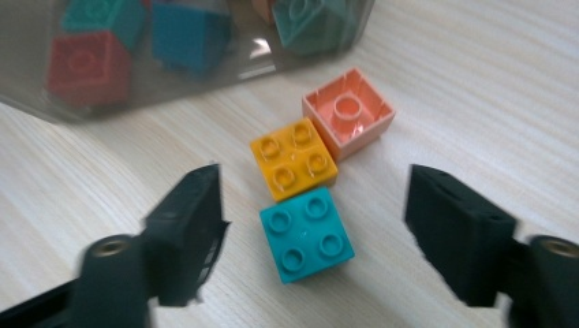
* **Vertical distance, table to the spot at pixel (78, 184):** 0.0 centimetres
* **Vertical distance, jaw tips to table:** 3.8 centimetres
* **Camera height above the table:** 14.7 centimetres
